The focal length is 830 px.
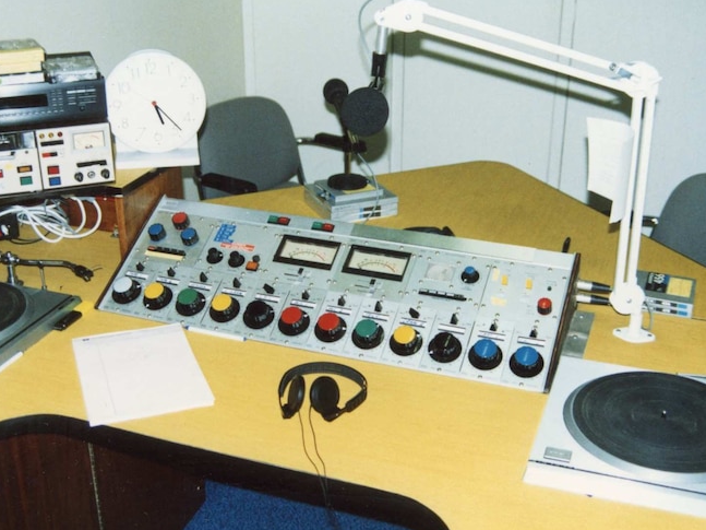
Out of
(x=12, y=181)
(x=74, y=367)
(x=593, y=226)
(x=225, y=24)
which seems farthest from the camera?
(x=225, y=24)

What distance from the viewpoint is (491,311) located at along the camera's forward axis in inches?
65.8

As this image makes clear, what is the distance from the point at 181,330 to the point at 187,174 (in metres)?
2.06

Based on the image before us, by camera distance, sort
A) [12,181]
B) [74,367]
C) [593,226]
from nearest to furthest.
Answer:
[74,367] < [12,181] < [593,226]

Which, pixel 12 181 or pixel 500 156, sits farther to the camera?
pixel 500 156

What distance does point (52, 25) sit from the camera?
107 inches

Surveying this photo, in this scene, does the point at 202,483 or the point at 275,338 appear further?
the point at 202,483

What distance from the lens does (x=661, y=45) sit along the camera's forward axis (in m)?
3.36

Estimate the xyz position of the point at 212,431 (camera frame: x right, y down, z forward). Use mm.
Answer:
(-246, 291, 1451)

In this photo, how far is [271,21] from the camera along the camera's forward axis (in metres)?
3.86

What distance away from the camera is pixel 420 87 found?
12.3ft

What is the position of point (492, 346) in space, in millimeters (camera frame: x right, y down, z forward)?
(271, 159, 1599)

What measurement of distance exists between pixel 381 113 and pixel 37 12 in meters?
1.37

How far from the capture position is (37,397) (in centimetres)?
154

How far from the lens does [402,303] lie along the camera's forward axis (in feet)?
5.65

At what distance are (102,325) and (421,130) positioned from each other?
2.34m

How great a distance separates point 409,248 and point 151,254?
602 mm

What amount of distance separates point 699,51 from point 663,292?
1818 millimetres

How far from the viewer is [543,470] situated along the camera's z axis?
1.31 m

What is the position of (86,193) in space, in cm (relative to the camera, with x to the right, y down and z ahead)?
(-65, -17, 203)

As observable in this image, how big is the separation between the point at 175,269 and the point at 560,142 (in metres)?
2.28

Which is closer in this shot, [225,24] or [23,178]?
[23,178]

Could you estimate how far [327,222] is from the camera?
1914 mm
